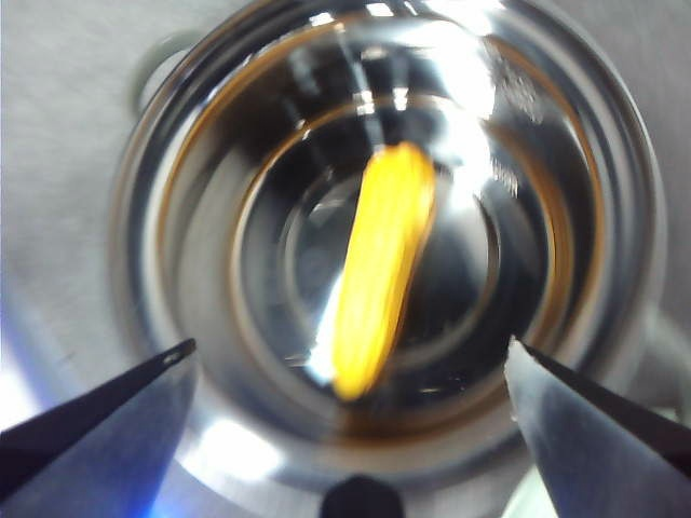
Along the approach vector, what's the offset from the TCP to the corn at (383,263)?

11.3 centimetres

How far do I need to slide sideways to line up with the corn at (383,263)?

right 1.5 centimetres

